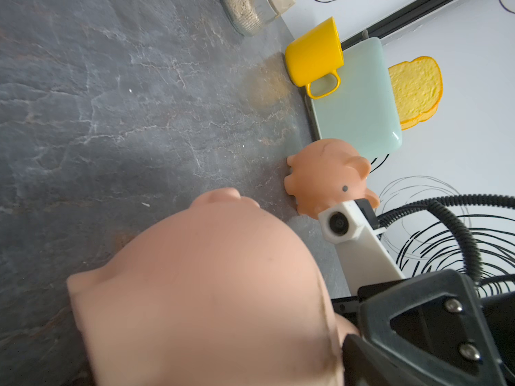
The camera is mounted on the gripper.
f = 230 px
does the tool need to go right to center on the peach-tan piggy bank near (330, 171)
Return JSON.
Answer: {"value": true}
Please estimate how far the peach-tan piggy bank near (330, 171) lies ahead of the gripper tips along its pointing axis. (Unit: mm) Return JSON.
Answer: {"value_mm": 224}
